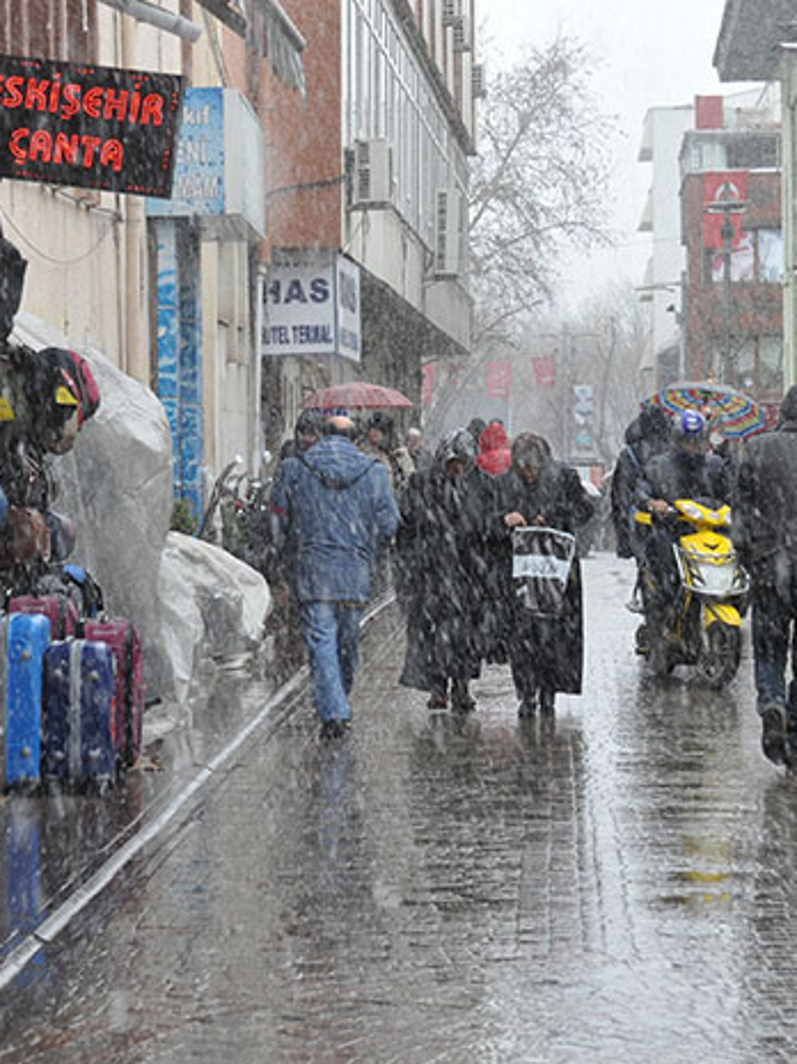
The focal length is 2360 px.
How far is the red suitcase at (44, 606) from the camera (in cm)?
1095.3
